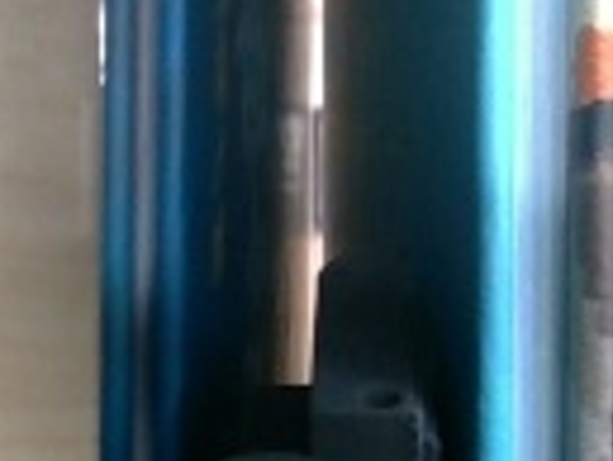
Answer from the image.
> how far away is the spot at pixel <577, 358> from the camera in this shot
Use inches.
2.8 inches
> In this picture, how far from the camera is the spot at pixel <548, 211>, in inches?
2.8 inches
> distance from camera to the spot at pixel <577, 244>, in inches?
2.8 inches
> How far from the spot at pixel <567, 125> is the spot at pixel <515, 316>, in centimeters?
1.4 centimeters
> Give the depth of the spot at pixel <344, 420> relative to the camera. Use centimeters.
7.8 centimeters
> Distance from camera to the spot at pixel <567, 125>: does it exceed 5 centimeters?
Yes
